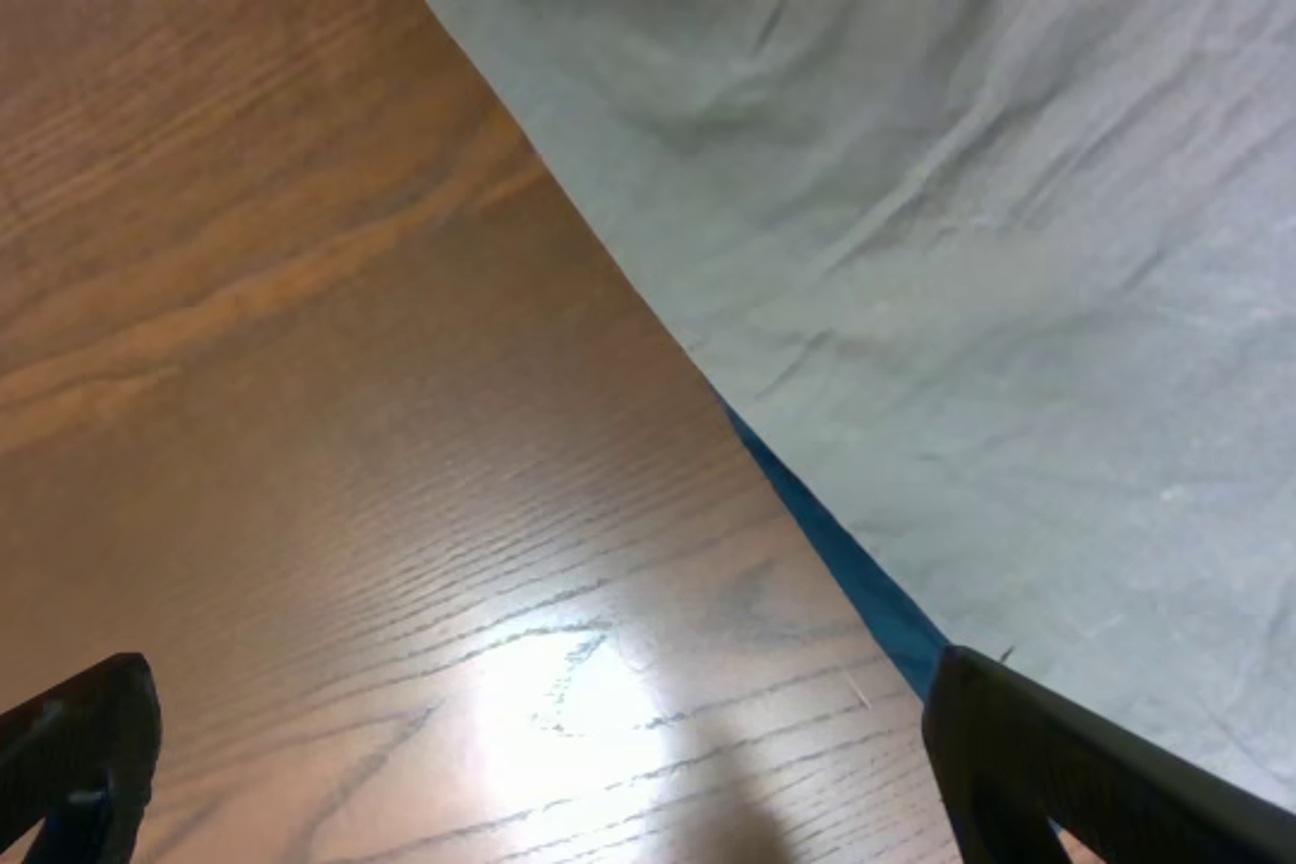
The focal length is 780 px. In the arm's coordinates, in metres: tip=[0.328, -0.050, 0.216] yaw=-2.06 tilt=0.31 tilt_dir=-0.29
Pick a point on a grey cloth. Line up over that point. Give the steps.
Grey cloth: pixel (944, 205)
Where the gripper would land: (573, 445)
Gap right in the picture: about 0.138 m
Gap up in the picture: about 0.095 m
Picture right, in the arm's axes = (cos(yaw), sin(yaw)) = (cos(-2.06), sin(-2.06)) = (-0.470, -0.883)
Picture up, in the arm's axes = (-sin(yaw), cos(yaw)) = (0.883, -0.470)
Move = gap right * picture right + gap up * picture up = 0.138 * (-0.470, -0.883) + 0.095 * (0.883, -0.470) = (0.019, -0.167) m
Goal = tip + move = (0.328, -0.050) + (0.019, -0.167) = (0.347, -0.217) m
Distance to move = sqrt(0.019^2 + (-0.167)^2) = 0.168 m
Lined up before moving (within 0.02 m)? 0.168 >= 0.02, so no
